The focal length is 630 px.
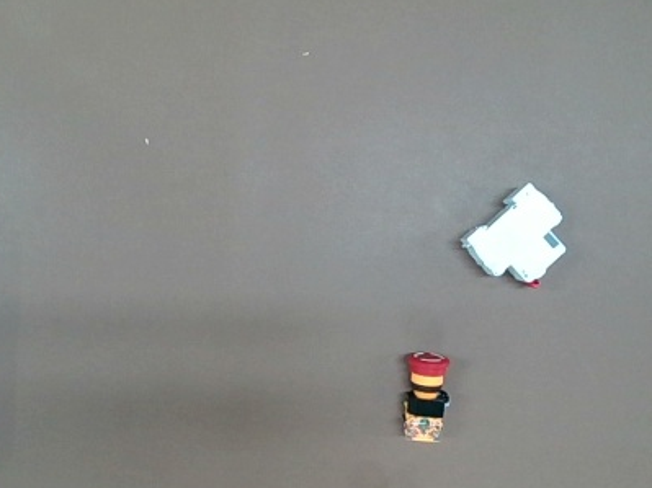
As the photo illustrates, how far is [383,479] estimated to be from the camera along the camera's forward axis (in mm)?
589

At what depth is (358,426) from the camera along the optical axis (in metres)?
0.59

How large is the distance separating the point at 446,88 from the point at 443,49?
0.114 feet

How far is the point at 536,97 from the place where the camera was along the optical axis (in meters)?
0.58

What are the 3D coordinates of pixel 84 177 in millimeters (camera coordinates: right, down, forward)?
(-227, -62, 597)

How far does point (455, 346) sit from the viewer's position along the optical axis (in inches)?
23.07

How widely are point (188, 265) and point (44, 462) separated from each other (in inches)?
9.60

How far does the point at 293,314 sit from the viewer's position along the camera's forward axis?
1.939 feet

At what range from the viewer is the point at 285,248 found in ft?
1.94

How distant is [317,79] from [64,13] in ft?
0.79

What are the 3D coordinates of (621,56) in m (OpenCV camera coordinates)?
(0.265, -0.167, 0.579)

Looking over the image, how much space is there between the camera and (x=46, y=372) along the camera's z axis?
0.60m

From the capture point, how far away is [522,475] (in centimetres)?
58.4

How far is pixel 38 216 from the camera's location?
0.60m

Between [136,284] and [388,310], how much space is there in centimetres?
23.8

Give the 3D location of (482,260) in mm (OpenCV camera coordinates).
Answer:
(136, 15, 552)

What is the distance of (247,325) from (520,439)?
28.0cm

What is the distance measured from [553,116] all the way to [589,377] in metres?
0.24
